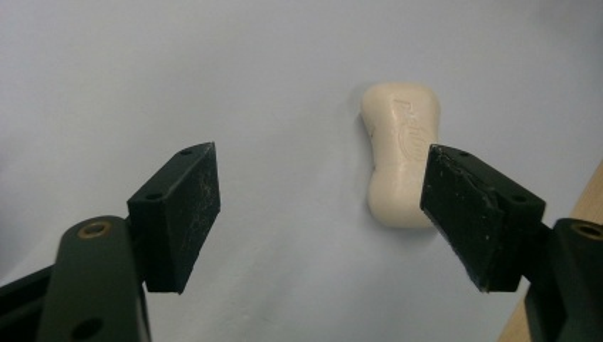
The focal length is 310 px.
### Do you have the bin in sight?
no

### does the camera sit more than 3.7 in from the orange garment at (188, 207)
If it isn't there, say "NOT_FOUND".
NOT_FOUND

### Estimate the distance between the camera and the spot at pixel (320, 163). A rough figure will do.
~8 in

### Locate the soap with one point. If it isn't there, say "NOT_FOUND".
(400, 153)

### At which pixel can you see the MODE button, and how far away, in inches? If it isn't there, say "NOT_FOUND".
NOT_FOUND

### Find the distance between the spot at pixel (337, 24) and the camera. A rough figure will do.
~9 in

